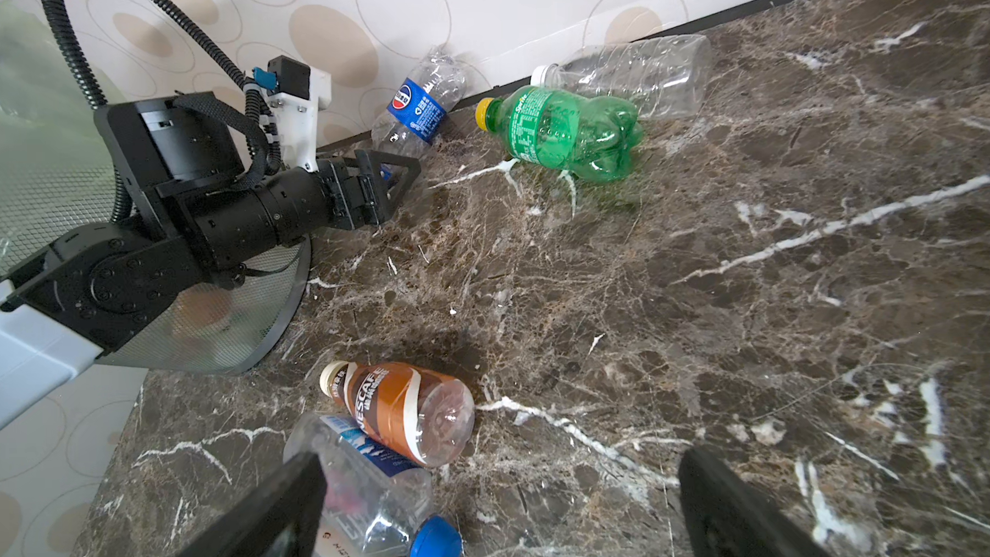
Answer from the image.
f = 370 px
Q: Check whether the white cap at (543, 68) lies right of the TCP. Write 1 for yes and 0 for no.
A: 1
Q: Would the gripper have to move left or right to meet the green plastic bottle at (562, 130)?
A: right
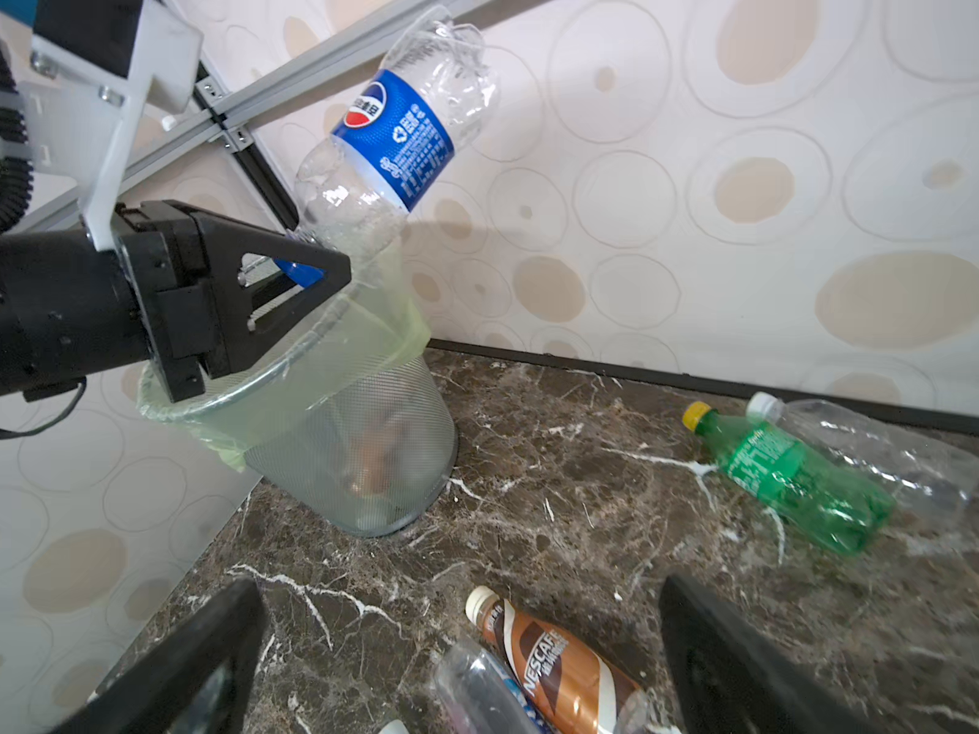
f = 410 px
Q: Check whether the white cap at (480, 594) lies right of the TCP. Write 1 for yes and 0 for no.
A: 1
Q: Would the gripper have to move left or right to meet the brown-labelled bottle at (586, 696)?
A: right
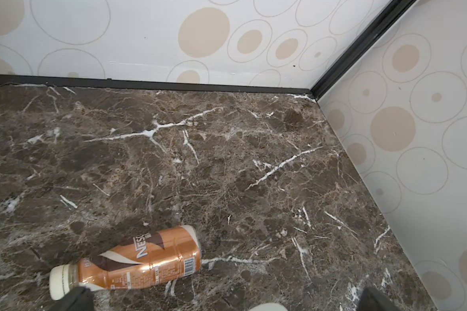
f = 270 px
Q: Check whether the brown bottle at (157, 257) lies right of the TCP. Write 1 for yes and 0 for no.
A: 0
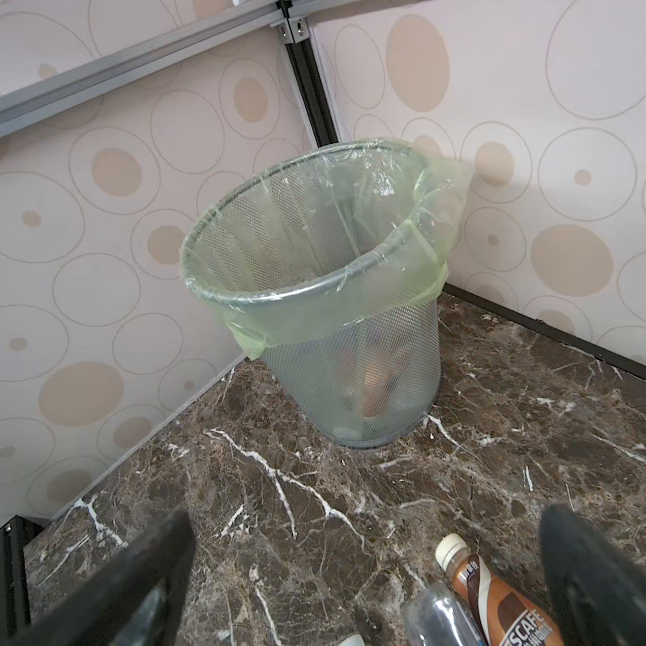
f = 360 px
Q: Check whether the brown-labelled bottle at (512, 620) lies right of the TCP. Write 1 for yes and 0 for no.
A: 1
